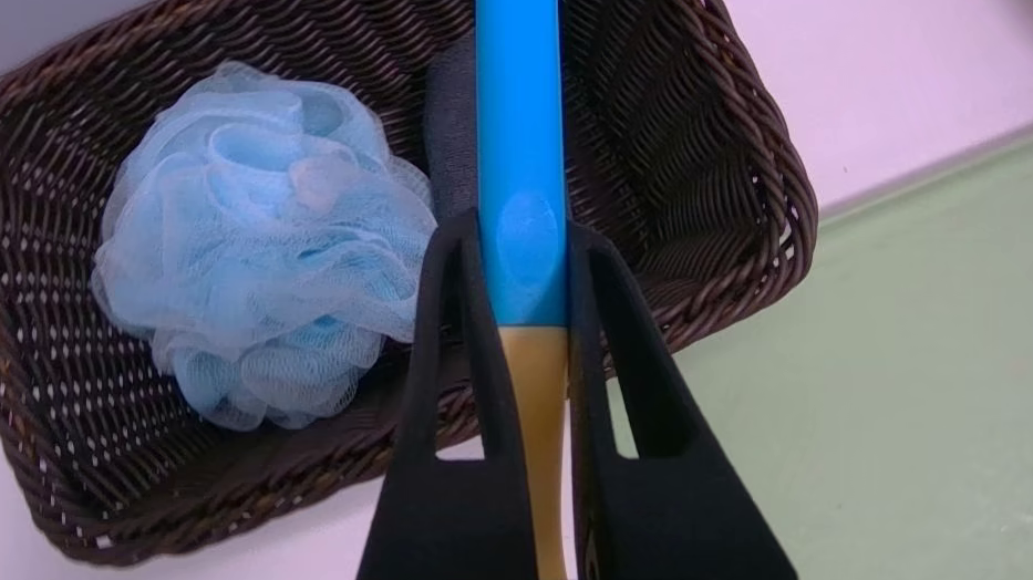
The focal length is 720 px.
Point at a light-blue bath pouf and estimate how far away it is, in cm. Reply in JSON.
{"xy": [258, 239], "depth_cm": 24.0}
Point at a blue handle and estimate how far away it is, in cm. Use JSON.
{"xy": [517, 62], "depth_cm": 11.3}
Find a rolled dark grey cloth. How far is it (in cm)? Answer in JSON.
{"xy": [448, 130], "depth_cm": 30.8}
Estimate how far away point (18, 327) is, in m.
0.27
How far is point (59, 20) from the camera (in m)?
0.28
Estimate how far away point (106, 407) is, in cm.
29.3
